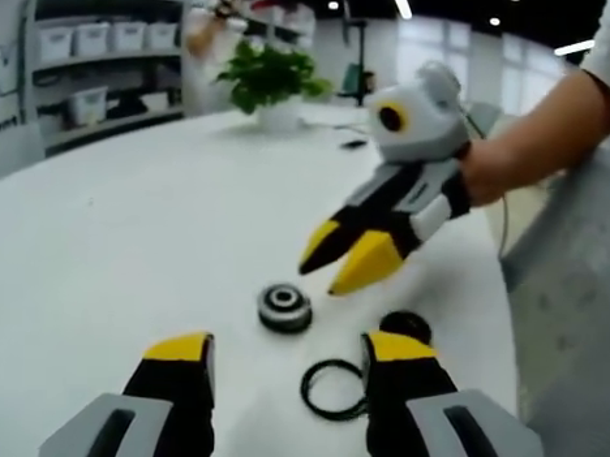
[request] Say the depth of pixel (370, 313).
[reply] That's 0.226 m.
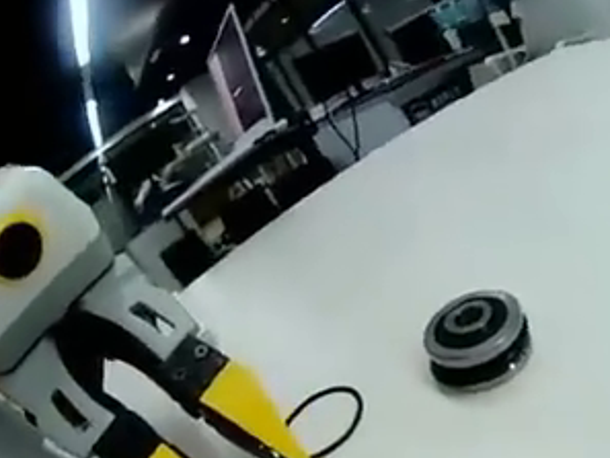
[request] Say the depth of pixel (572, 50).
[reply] That's 0.851 m.
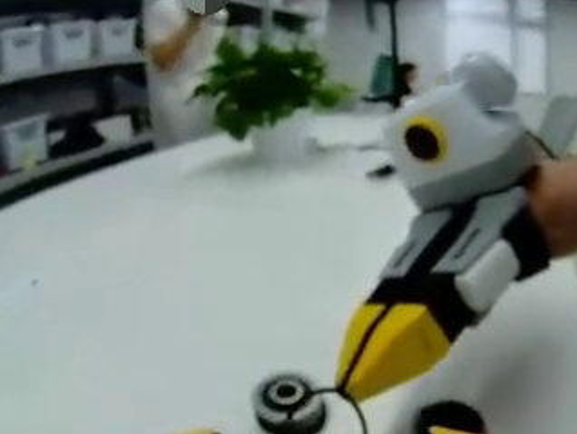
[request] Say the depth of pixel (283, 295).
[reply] That's 0.356 m.
